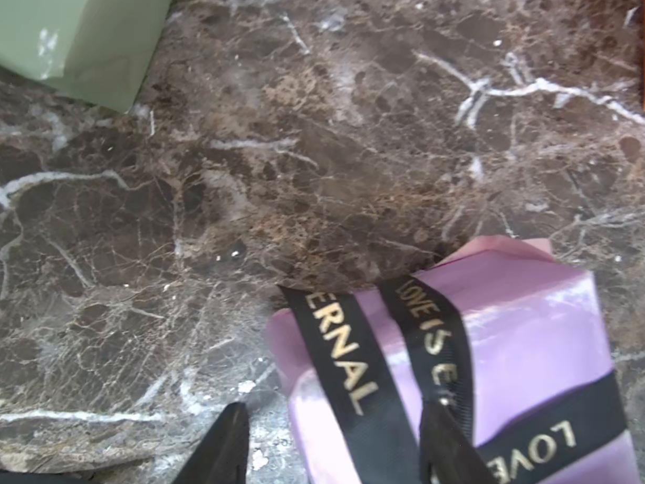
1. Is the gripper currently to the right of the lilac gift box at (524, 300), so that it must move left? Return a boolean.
False
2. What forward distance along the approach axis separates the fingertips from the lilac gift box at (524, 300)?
4.9 centimeters.
